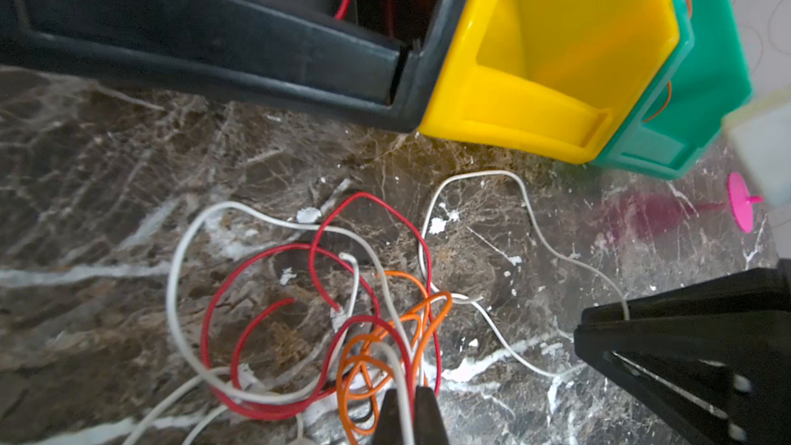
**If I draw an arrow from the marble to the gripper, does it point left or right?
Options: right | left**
right

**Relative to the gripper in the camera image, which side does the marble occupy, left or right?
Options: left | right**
left

